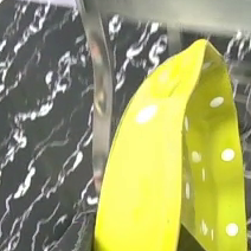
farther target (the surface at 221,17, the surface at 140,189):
surface at 221,17
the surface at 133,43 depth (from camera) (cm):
84.4
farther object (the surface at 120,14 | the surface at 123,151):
surface at 120,14
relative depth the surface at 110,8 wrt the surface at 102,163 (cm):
-14.6
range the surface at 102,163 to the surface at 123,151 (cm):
35.2
